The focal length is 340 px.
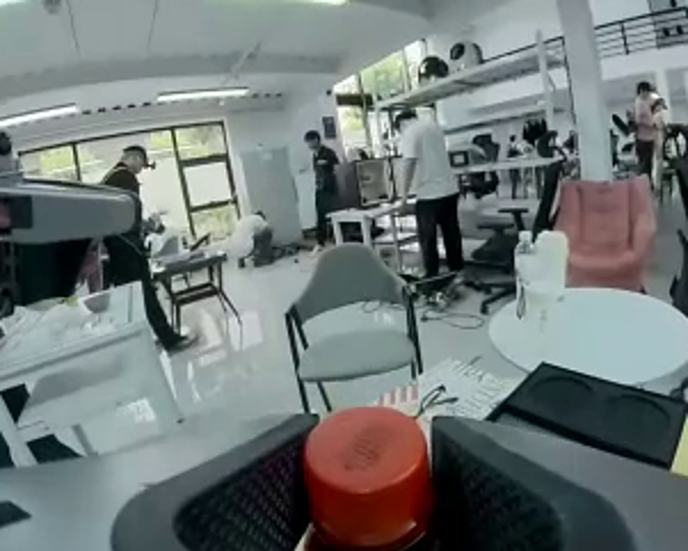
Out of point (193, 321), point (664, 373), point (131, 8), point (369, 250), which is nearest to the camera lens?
point (664, 373)

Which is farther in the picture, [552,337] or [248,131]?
[248,131]

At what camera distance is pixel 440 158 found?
8.675 ft

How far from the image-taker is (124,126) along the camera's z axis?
15.781 feet

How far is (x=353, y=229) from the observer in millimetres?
3861

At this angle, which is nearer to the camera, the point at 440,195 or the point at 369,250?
the point at 369,250

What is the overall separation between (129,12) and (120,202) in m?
3.62

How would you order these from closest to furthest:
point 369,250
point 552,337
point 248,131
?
point 552,337 → point 369,250 → point 248,131

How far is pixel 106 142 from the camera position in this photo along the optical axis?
4777 millimetres

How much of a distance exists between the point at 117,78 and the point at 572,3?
186.71 inches

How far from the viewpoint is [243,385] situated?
2277 mm

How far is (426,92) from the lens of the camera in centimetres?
321.4

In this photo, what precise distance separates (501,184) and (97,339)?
5068 millimetres

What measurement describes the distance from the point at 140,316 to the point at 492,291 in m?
2.36

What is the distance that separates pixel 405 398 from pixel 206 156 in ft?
18.83

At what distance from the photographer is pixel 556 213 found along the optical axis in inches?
81.99

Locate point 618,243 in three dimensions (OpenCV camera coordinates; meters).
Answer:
(1.811, -0.190, 1.896)

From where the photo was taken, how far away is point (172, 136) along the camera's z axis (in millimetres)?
5087

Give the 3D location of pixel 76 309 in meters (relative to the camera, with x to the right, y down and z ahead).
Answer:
(-1.091, 0.152, 1.246)

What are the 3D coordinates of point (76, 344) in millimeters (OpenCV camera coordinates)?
(-817, 218, 929)

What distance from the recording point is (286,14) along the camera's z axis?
3061 mm

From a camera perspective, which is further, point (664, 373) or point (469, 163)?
point (469, 163)

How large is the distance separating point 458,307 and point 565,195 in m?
1.14
